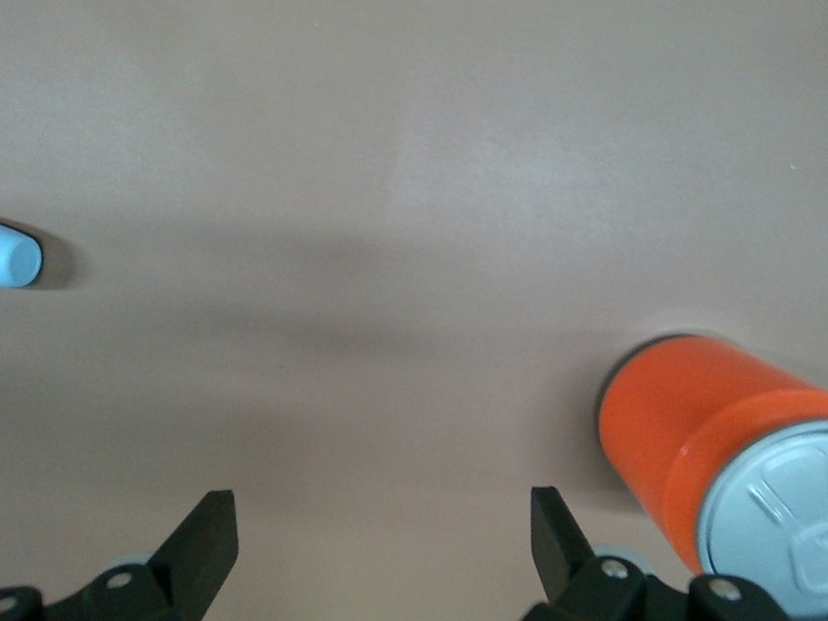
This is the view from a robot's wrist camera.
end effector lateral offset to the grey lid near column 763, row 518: Right by 253 mm.
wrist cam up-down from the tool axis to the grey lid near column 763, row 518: Down by 103 mm.
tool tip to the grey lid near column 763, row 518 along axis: 166 mm.
